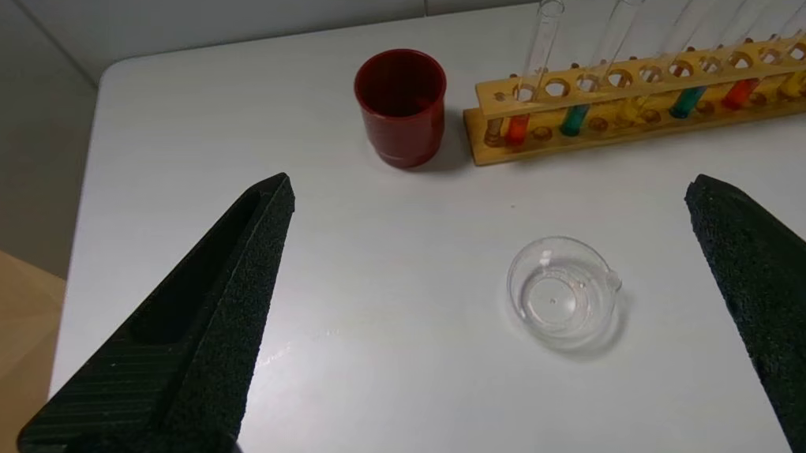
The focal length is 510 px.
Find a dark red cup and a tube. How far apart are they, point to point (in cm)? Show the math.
Dark red cup: pixel (399, 77), depth ~ 48.5 cm
Tube: pixel (599, 65), depth ~ 44.6 cm
Difference across the image ~ 17.9 cm
Depth difference = 48.5 - 44.6 = 3.9 cm
Total distance = sqrt(difference across the image**2 + depth difference**2) = sqrt(17.9**2 + 3.9**2) = 18.3 cm
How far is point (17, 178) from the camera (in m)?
0.746
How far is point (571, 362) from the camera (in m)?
0.426
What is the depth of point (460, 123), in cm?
53.2
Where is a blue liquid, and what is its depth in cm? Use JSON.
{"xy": [578, 111], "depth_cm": 47.0}
